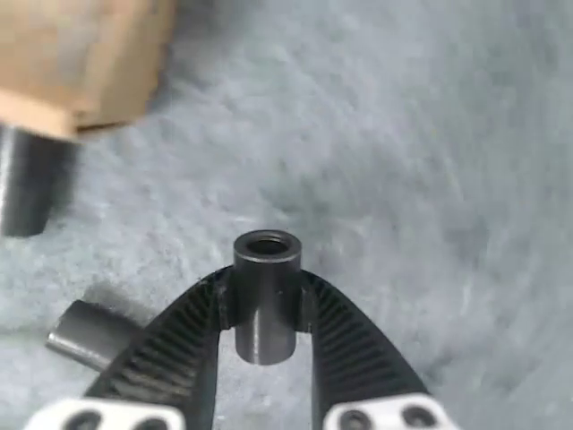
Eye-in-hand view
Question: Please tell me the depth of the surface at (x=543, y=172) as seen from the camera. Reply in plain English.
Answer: The camera is separated from the surface at (x=543, y=172) by 0.138 m.

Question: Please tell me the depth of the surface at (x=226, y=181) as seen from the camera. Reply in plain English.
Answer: The camera is separated from the surface at (x=226, y=181) by 0.135 m.

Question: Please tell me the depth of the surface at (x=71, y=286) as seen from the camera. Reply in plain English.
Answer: The camera is separated from the surface at (x=71, y=286) by 0.144 m.

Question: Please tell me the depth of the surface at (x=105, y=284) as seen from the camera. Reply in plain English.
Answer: The camera is separated from the surface at (x=105, y=284) by 0.144 m.

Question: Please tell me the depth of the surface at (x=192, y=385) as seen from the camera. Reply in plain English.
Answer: The camera is separated from the surface at (x=192, y=385) by 0.082 m.

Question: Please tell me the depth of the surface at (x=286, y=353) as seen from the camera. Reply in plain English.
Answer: The camera is separated from the surface at (x=286, y=353) by 0.118 m.

